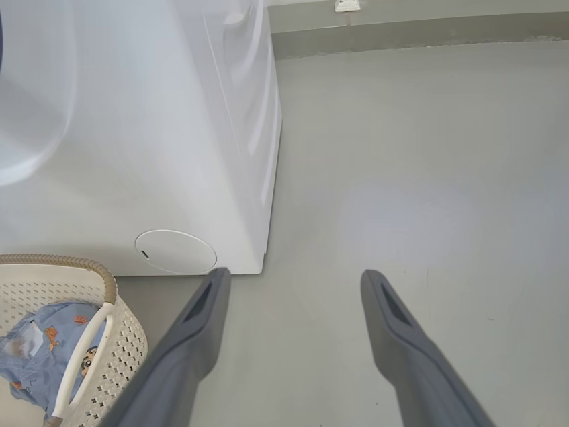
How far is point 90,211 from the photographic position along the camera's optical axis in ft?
1.245

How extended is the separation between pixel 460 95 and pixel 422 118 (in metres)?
0.121

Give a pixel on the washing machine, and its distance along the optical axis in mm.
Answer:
[156,117], 276 mm

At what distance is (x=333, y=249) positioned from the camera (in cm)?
49.9

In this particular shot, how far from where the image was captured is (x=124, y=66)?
0.244 m

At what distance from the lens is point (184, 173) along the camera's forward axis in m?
0.324

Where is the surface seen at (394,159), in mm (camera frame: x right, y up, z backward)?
(203, 100, -610)

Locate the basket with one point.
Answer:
(116,359)

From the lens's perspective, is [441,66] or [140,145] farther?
[441,66]

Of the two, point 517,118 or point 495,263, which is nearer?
point 495,263

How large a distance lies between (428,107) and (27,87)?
681 millimetres

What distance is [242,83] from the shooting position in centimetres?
37.9

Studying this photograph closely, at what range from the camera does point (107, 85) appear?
0.843 feet

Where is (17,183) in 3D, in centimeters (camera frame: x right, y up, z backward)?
(-29.0, 3.3, -34.7)

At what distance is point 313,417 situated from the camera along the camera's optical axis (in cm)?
36.0

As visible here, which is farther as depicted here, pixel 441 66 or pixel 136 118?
pixel 441 66

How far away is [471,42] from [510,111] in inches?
12.33

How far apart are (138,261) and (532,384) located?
51.0 cm

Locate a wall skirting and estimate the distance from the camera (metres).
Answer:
(459, 27), 0.829 metres

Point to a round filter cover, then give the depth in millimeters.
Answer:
[176, 251], 438 millimeters

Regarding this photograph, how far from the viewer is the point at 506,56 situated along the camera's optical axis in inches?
31.15
